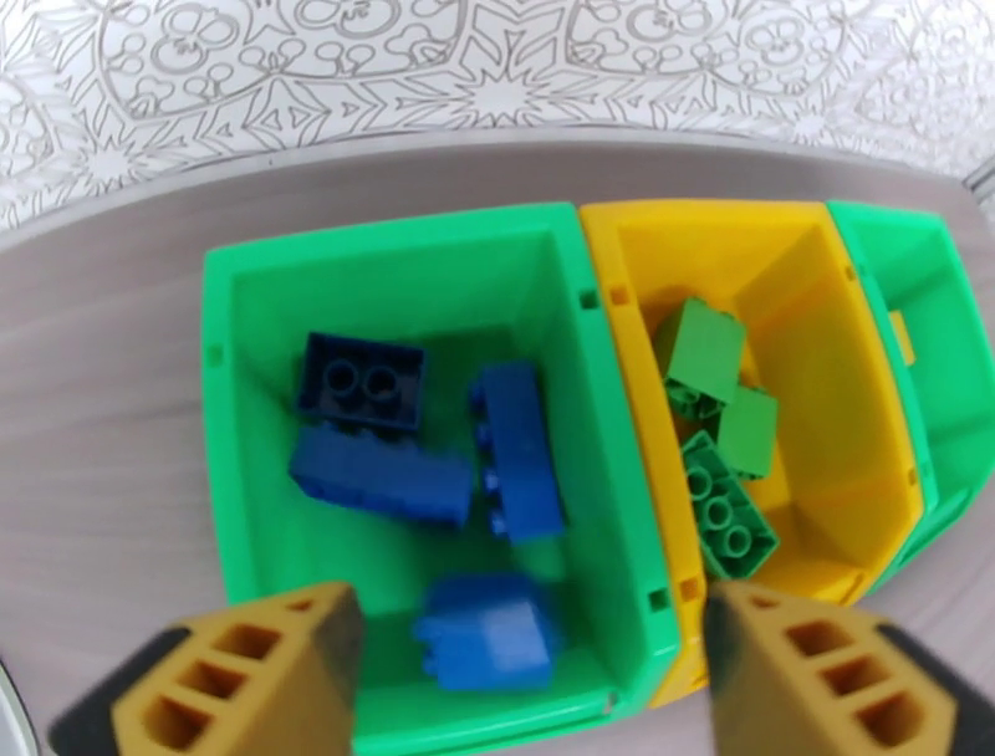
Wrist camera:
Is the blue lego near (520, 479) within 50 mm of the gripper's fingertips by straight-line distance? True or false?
false
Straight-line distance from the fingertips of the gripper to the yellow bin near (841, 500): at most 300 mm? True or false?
true
